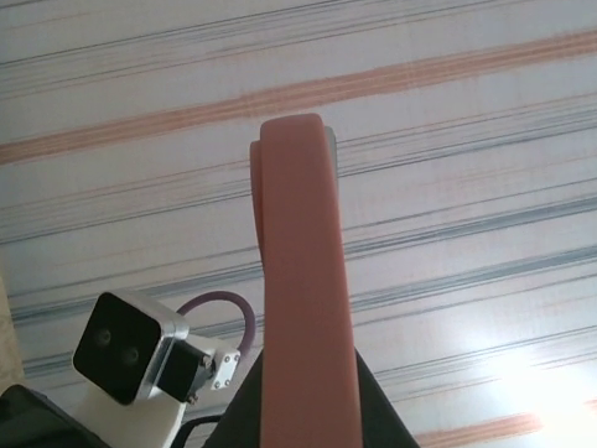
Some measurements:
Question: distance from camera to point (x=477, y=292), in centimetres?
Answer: The depth is 69.7 centimetres.

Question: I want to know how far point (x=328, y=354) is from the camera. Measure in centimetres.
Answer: Looks like 7.0 centimetres.

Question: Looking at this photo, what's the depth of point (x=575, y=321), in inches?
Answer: Somewhere near 27.8 inches.

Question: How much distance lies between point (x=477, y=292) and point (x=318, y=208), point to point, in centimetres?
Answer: I'd say 67.3 centimetres.

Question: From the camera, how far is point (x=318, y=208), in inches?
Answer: 3.2 inches or so.

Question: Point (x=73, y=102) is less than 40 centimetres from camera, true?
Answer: no

